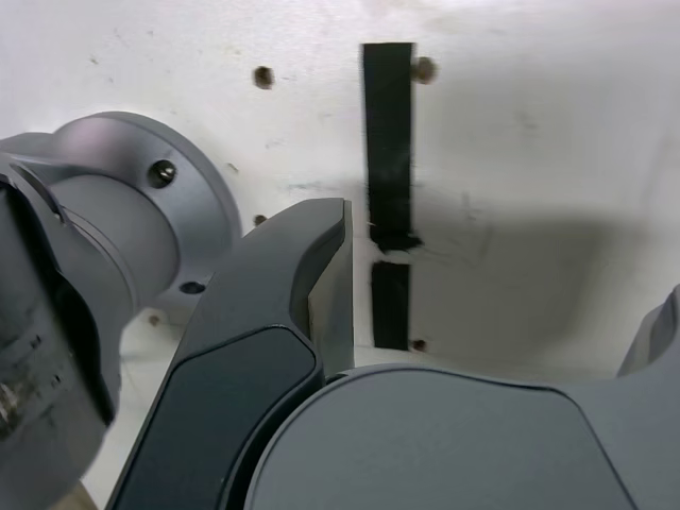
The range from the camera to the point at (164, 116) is 0.184 m.
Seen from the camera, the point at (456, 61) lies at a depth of 0.149 m.
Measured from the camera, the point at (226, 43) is 0.162 m away.
